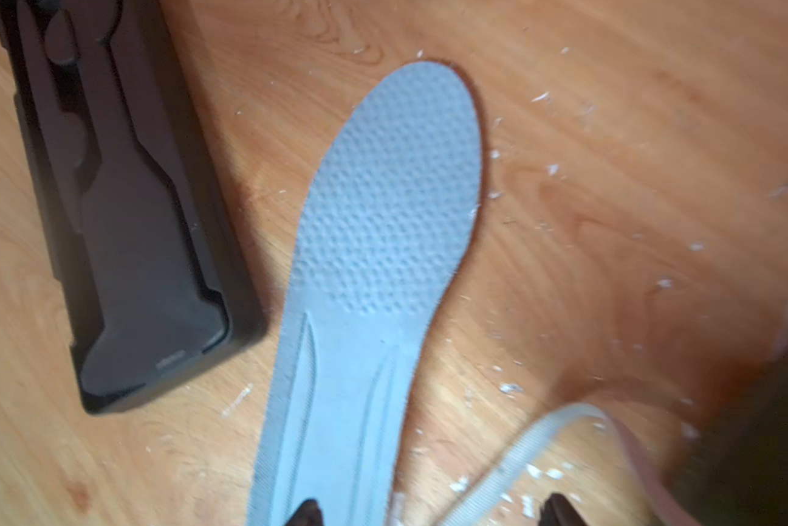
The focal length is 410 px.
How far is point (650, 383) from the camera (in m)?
0.164
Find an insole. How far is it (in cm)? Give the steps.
Location: (382, 247)
Edge pixels: (280, 328), (417, 367)
Size in the image = √((417 − 280)² + (367 − 328)²) = 142 px
True size ≈ 6.7 cm
Depth = focal length × true size / size in the image = 410 × 6.7 / 142 = 19.3 cm
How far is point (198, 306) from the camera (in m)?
0.185
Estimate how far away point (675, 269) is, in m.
0.166
